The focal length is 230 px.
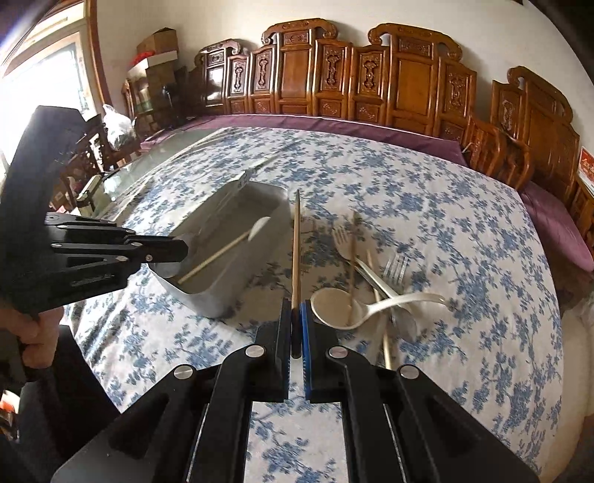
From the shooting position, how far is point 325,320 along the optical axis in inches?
8.75

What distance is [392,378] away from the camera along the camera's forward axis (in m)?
0.067

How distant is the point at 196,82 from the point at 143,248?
2.058 m

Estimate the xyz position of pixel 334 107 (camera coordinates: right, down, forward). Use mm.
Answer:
(224, -831, 1130)

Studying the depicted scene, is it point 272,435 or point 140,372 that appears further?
point 140,372

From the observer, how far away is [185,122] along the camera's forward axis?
1.478 metres

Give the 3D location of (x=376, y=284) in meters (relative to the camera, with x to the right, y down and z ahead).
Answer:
(0.100, 0.041, 0.270)

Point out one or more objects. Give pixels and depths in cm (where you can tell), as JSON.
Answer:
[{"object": "white ceramic ladle spoon", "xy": [345, 308], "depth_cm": 23.7}, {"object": "brown wooden chopstick", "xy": [296, 253]}, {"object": "blue floral tablecloth", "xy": [446, 260], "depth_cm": 28.8}]

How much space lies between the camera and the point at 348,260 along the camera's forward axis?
0.994 ft

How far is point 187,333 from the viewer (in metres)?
0.243

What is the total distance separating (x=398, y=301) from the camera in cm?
23.1

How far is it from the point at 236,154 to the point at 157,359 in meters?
0.536

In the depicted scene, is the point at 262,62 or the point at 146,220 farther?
the point at 262,62

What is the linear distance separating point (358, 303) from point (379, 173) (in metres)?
0.329

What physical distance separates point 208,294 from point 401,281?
0.234 metres

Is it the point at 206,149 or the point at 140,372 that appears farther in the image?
the point at 206,149

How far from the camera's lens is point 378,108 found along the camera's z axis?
101.5 cm

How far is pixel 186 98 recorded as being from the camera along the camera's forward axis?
4.888 feet
